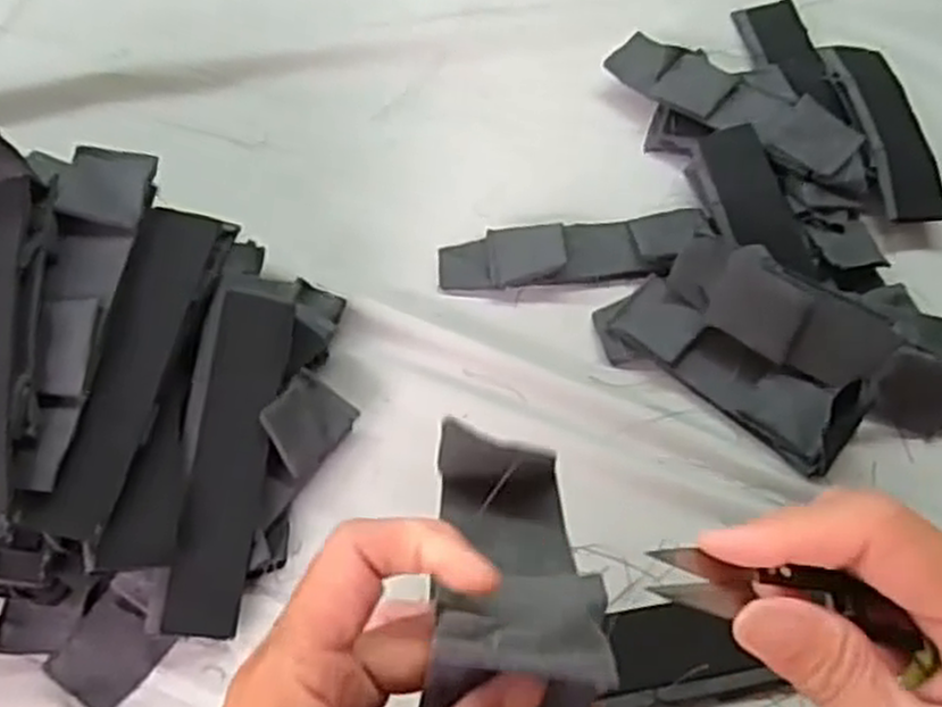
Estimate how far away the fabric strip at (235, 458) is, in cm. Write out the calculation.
Edge pixels: (257, 277), (193, 636)
True size ≈ 19.8 cm
Size in pixels = √((257 - 193)² + (636 - 277)²) = 365 px
Focal length ≈ 890 px
Distance from the camera = focal length · true size / size in pixels = 890 · 19.8 / 365 = 48.3 cm
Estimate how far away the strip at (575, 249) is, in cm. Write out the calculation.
Edge pixels: (438, 260), (711, 232)
True size ≈ 18.2 cm
Size in pixels = √((711 - 438)² + (260 - 232)²) = 274 px
Distance from the camera = focal length · true size / size in pixels = 890 · 18.2 / 274 = 59.1 cm
